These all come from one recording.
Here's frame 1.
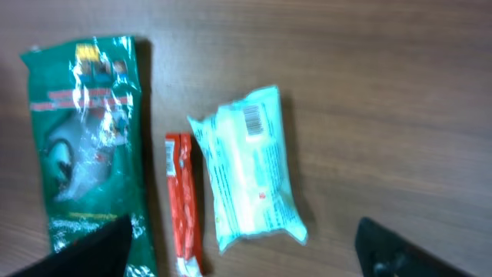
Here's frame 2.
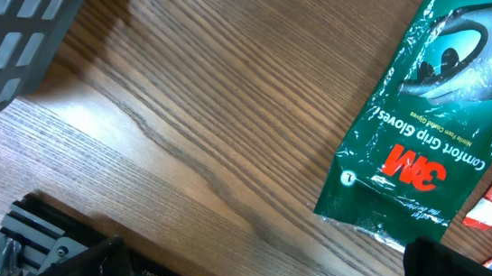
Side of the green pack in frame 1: left.
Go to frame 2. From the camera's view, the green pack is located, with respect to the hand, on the right.
